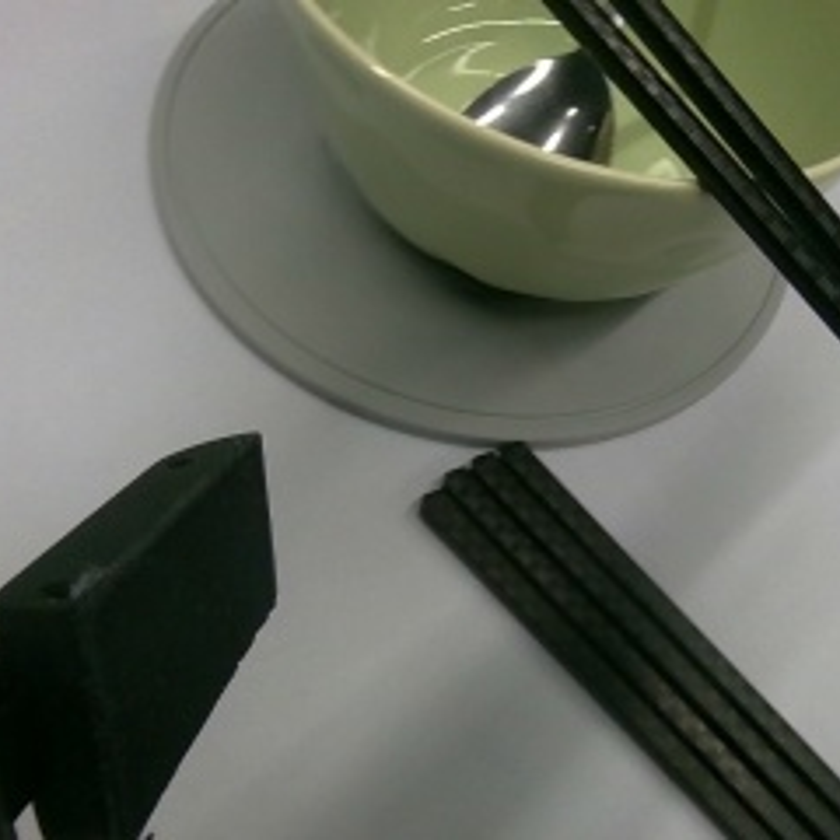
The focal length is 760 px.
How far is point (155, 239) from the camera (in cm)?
16.4
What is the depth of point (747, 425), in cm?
17.6
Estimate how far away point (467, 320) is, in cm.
16.6
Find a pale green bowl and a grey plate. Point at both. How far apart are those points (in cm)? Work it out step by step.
Pale green bowl: pixel (561, 229), depth ~ 12.1 cm
Grey plate: pixel (463, 362), depth ~ 16.2 cm
Gap in the image plane ~ 2.6 cm
Depth gap = 16.2 - 12.1 = 4.1 cm
Straight-line distance = sqrt(gap in the image plane**2 + depth gap**2) = sqrt(2.6**2 + 4.1**2) = 4.9 cm
